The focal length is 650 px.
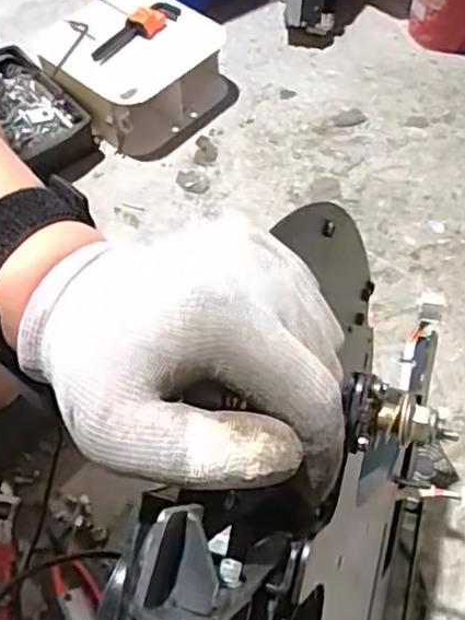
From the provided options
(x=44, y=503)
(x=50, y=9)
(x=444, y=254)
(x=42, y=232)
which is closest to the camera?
(x=42, y=232)

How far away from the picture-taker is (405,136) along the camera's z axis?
1.06 meters

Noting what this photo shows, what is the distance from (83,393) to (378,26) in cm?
117.0

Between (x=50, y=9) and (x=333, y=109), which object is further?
(x=50, y=9)

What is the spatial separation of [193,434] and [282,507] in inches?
3.60

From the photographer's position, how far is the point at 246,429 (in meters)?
0.21

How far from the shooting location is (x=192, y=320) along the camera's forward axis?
210 millimetres

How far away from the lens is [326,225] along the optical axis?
40.7 cm

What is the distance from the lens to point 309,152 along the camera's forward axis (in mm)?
1055

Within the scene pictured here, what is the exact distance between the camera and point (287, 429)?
8.32 inches

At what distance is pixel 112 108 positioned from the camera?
991 millimetres

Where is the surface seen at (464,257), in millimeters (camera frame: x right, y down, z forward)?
(340, -77, 927)

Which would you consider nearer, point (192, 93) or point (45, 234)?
point (45, 234)

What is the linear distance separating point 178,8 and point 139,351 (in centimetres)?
99.2

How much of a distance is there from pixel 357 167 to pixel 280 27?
37.0 centimetres

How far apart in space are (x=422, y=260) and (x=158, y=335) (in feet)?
2.57

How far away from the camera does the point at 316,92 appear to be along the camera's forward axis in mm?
1123

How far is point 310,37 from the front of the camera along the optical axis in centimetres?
116.9

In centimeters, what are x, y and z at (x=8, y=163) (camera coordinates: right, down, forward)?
(-9.6, -6.4, 28.4)

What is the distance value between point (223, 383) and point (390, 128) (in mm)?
942

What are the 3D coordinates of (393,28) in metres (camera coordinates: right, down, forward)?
(0.310, -0.542, 1.190)

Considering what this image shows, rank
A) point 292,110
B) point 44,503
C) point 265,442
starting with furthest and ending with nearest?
point 292,110 > point 44,503 > point 265,442

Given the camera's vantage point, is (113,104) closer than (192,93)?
Yes
